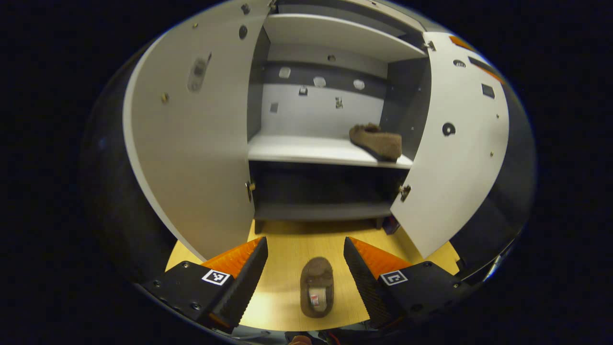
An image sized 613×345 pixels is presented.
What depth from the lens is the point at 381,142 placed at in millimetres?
321

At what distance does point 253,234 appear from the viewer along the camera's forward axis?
17.51 inches

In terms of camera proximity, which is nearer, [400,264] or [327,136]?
[400,264]

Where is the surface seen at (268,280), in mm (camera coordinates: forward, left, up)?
(302, 99, -318)

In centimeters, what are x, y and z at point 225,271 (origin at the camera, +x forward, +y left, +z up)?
(6.7, 5.0, -6.9)

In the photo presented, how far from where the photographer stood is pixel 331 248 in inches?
16.17

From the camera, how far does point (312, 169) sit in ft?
2.042

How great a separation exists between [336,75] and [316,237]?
65.0 cm

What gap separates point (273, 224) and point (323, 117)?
0.481 meters

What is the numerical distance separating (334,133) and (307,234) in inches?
17.60

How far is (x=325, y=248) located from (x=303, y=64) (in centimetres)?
69.8

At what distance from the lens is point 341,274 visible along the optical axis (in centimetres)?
32.2

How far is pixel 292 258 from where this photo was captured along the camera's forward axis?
0.376 meters

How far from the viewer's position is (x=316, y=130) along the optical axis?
1.906 ft

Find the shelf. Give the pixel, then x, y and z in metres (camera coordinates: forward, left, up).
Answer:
(313,148), at (0.389, -0.019, 0.073)

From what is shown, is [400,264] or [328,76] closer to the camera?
[400,264]

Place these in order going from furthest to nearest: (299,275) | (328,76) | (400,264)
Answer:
(328,76), (299,275), (400,264)

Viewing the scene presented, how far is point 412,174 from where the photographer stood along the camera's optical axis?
0.357 m

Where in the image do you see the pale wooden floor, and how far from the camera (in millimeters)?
(287, 249), 407 millimeters
